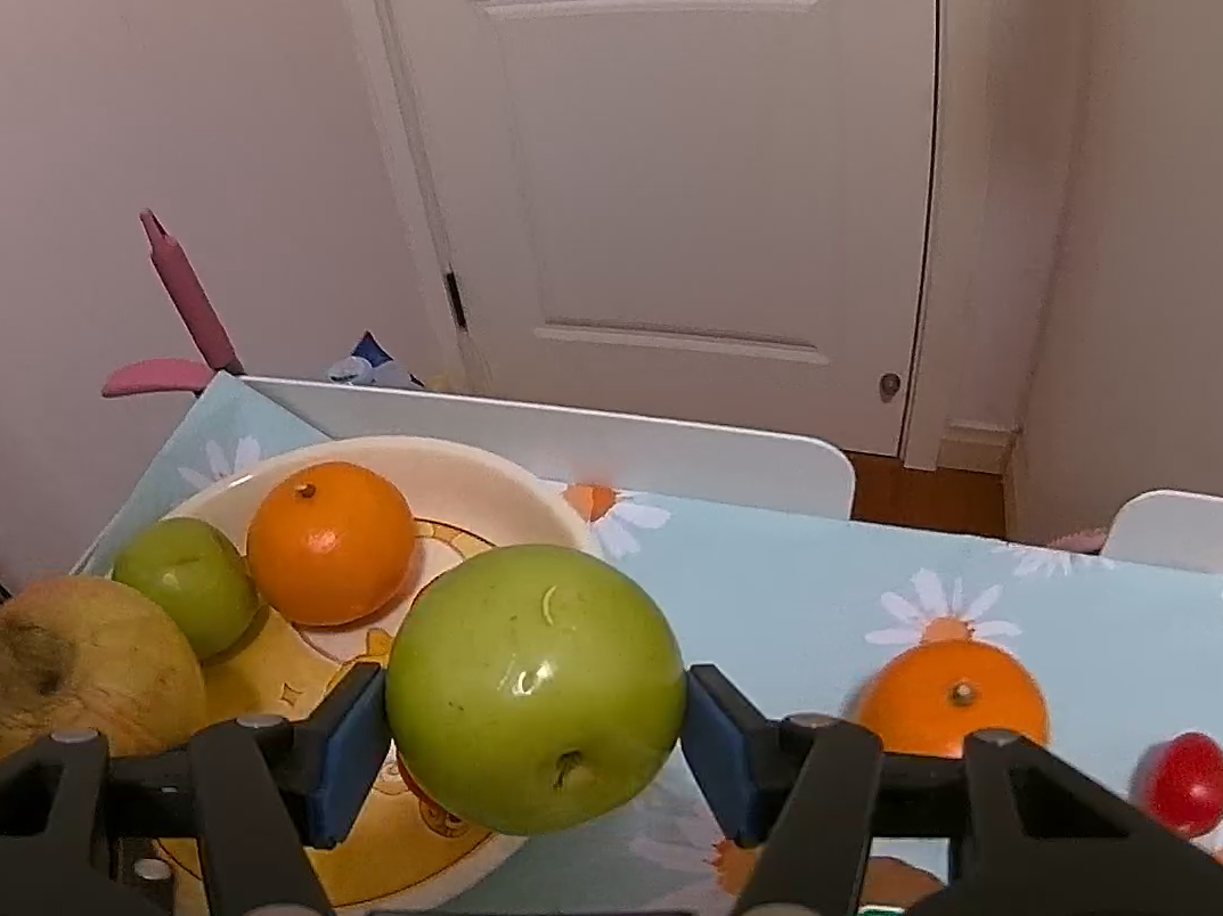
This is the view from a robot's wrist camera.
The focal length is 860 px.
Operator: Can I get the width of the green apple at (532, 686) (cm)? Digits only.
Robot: 4.6
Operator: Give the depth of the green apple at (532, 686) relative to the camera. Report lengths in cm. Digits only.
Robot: 11.9
